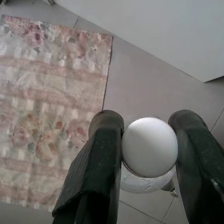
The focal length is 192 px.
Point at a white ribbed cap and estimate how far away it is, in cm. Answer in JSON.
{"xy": [149, 145], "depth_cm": 8.1}
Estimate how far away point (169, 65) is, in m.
0.640
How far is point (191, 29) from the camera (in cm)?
36.1
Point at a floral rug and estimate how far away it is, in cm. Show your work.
Pixel: (43, 94)
Edge pixels: (23, 206), (58, 25)
Apparent size = √((58 - 23)² + (206 - 25)²) = 184 px
Real size ≈ 61.6 cm
Depth = focal length × real size / apparent size = 192 × 61.6 / 184 = 64.3 cm
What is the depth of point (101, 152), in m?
0.061
